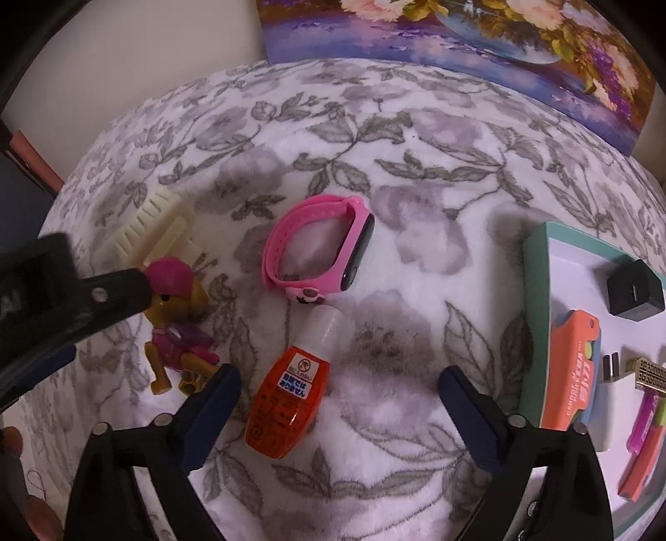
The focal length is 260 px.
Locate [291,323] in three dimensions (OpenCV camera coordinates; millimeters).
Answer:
(-23, 15, 130)

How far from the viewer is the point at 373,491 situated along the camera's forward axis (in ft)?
0.324

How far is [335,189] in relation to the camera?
0.152 meters

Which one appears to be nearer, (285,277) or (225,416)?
(225,416)

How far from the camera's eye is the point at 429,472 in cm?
9.9

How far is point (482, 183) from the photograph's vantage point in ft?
0.475

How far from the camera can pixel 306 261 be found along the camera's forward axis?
5.50 inches

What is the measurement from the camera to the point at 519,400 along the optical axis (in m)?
0.103

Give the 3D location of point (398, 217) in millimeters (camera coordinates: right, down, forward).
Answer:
(35, -44, 142)

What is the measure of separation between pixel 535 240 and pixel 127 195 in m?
0.350

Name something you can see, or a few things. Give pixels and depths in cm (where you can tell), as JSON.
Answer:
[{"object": "flower painting", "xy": [458, 37]}, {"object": "orange case", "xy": [572, 370]}, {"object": "orange glue bottle", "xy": [289, 395], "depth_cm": 10.1}, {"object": "teal-rimmed box", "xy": [537, 316], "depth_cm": 9.8}, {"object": "clip", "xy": [150, 229], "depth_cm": 10.9}, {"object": "black charger", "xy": [635, 294]}]

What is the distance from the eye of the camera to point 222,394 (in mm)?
91

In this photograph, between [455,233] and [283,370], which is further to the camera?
[455,233]

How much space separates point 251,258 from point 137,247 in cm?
6.9

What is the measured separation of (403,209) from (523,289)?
0.284 feet

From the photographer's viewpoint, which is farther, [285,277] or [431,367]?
[285,277]

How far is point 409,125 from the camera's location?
160mm

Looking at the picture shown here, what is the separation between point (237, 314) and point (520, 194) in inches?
8.06
